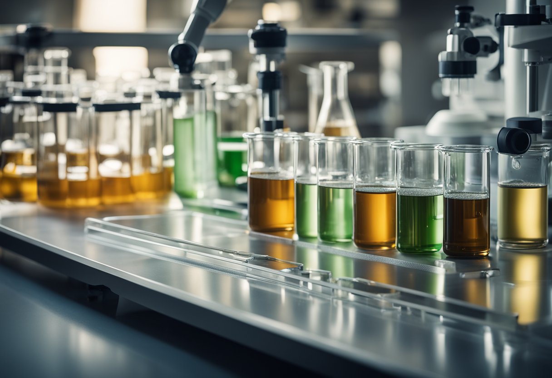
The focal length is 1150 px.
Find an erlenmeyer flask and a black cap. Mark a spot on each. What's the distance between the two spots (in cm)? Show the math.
Erlenmeyer flask: at (337, 101), depth: about 152.9 cm
Black cap: at (526, 124), depth: about 106.9 cm
Gap across the image: about 16.1 cm
Depth gap = 152.9 - 106.9 = 46.0 cm
Straight-line distance = sqrt(gap across the image^2 + depth gap^2) = sqrt(16.1^2 + 46.0^2) = 48.7 cm
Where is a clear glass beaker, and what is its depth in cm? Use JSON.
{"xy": [374, 193], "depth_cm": 107.9}
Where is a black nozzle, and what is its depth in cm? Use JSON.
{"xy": [513, 141], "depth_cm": 104.0}
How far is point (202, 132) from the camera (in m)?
1.460
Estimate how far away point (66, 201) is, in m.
1.467
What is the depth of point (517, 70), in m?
1.247
